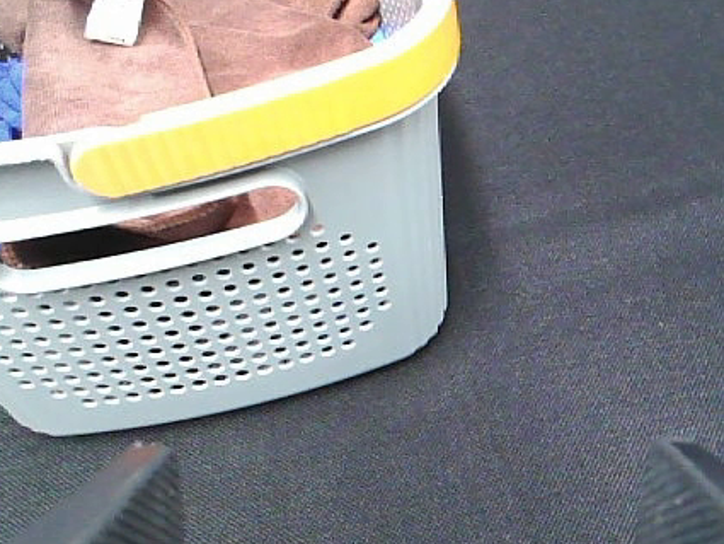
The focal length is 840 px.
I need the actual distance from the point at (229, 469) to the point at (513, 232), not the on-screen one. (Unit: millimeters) 205 mm
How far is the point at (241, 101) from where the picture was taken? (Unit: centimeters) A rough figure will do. 28 cm
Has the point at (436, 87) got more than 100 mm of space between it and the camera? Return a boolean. true
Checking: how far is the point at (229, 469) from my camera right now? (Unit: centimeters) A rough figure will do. 41 cm
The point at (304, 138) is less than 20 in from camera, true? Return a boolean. true
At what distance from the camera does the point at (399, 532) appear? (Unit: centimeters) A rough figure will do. 38 cm
